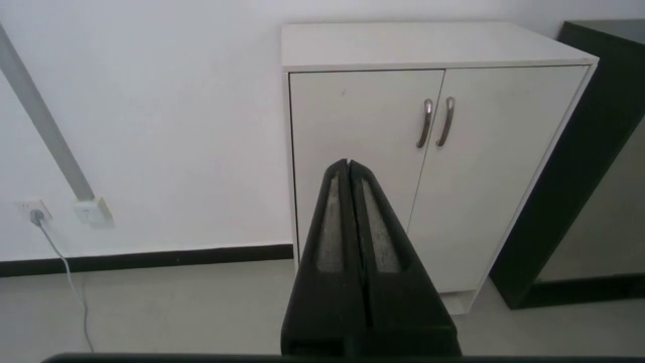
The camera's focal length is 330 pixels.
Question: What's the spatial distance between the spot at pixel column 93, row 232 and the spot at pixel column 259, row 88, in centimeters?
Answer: roughly 69.2 cm

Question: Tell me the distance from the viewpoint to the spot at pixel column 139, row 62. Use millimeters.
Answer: roughly 715 mm

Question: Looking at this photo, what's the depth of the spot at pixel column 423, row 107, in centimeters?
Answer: roughly 53.7 cm

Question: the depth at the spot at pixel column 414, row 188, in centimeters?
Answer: roughly 64.6 cm

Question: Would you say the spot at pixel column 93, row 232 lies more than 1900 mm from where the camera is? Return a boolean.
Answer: false

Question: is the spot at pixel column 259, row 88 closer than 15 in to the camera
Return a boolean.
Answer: false

